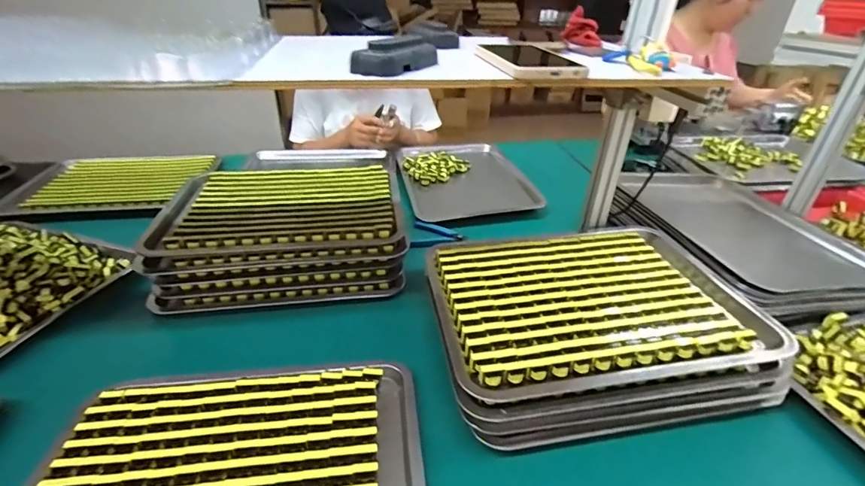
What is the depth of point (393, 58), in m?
0.404
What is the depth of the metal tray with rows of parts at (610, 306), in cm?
55.7
